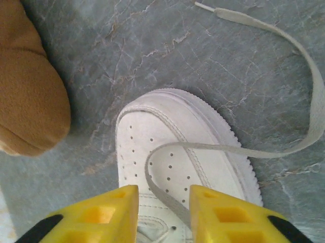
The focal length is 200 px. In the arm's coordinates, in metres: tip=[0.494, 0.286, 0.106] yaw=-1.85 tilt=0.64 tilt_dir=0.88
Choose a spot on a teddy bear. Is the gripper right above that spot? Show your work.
Teddy bear: pixel (28, 91)
Where the gripper would land: (199, 166)
Offset right in the picture ≈ -0.178 m
Offset up in the picture ≈ 0.041 m
Picture right, in the arm's axes = (cos(yaw), sin(yaw)) = (cos(-1.85), sin(-1.85)) = (-0.276, -0.961)
Picture up, in the arm's axes = (-sin(yaw), cos(yaw)) = (0.961, -0.276)
Move = offset right · picture right + offset up · picture up = -0.178 · (-0.276, -0.961) + 0.041 · (0.961, -0.276) = (0.089, 0.160) m
Goal = tip + move = (0.494, 0.286) + (0.089, 0.160) = (0.583, 0.446) m
Distance to move = √(0.089² + 0.160²) = 0.183 m
Lined up (within 0.02 m)? 0.183 ≥ 0.02, so no
